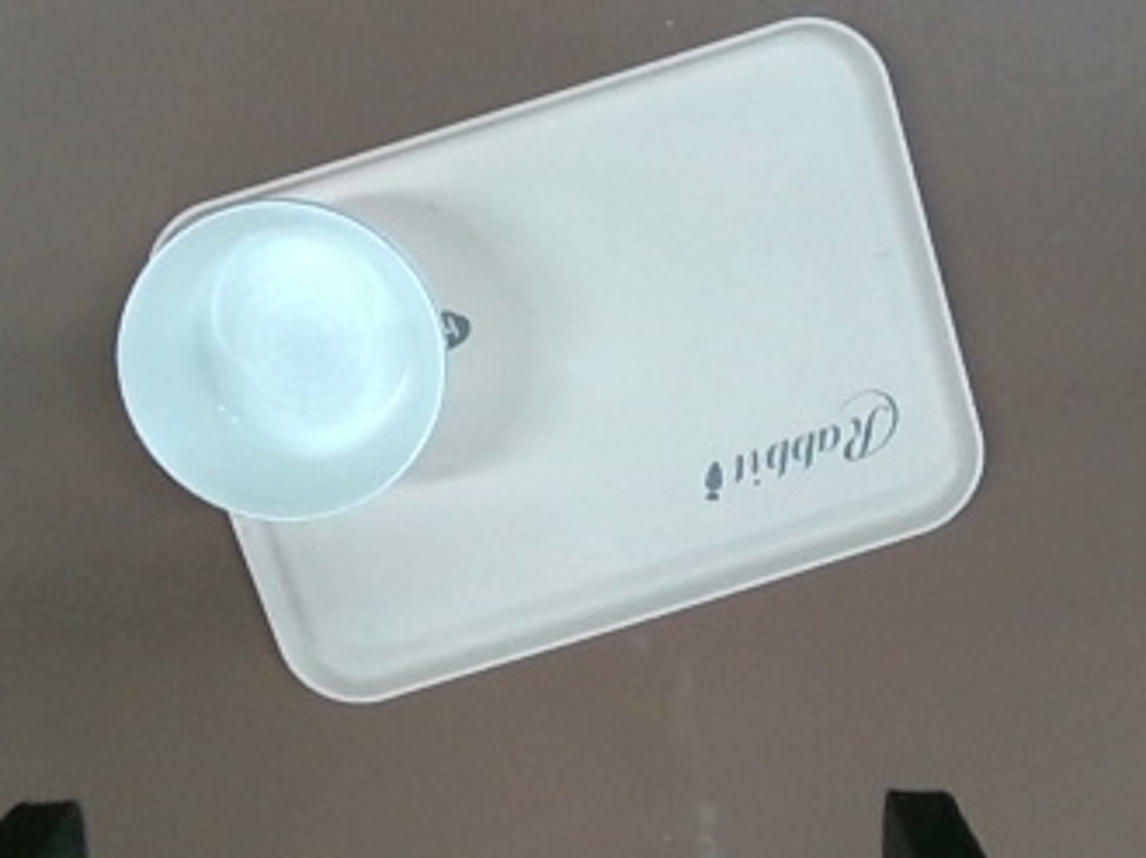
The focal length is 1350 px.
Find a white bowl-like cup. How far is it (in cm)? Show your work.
Location: (276, 331)
Edges: (119, 361), (442, 361)
Size in the image = 442 − 119 = 323 px
Actual size ≈ 11.8 cm
Depth = focal length × actual size ÷ size in the image = 1350 × 11.8 ÷ 323 = 49.3 cm
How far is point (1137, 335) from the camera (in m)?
0.56
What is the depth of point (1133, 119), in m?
0.55
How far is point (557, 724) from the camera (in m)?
0.58
